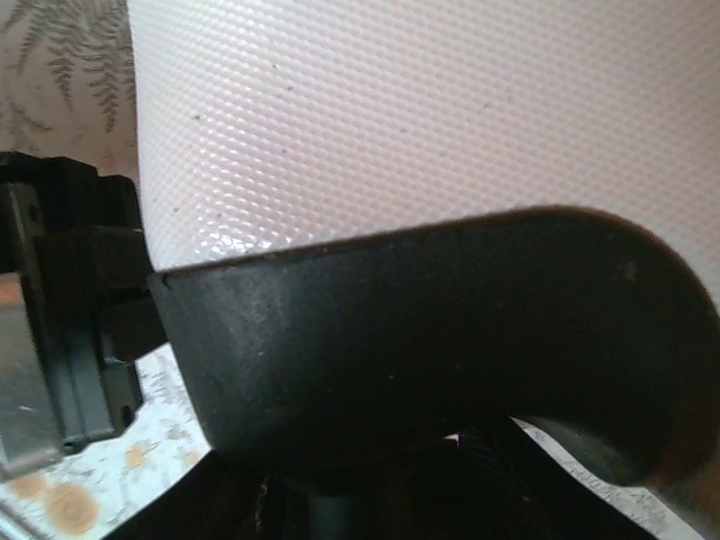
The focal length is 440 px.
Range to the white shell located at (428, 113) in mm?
52 mm
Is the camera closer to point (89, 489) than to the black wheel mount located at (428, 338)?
no
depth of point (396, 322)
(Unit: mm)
53 mm
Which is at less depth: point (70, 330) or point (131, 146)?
point (70, 330)
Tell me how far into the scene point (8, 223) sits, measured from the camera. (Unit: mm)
131 mm
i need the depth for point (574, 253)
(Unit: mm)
51 mm
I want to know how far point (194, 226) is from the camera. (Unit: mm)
56 mm
